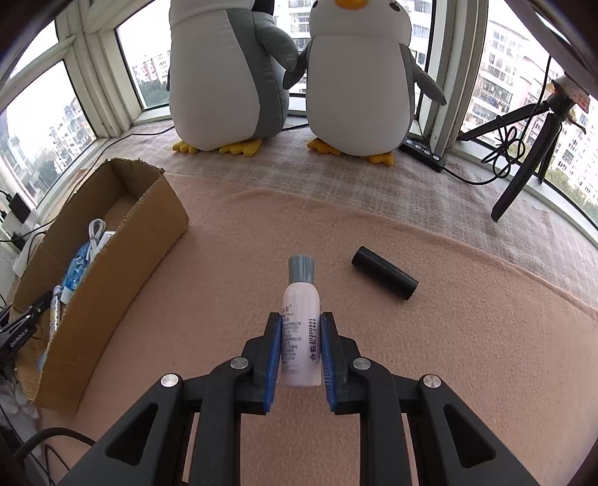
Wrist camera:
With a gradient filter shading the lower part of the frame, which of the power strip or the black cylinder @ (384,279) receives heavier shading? The black cylinder.
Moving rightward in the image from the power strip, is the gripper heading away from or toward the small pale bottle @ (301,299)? Away from.
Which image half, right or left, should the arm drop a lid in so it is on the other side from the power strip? Left.
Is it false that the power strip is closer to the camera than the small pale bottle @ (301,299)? Yes.
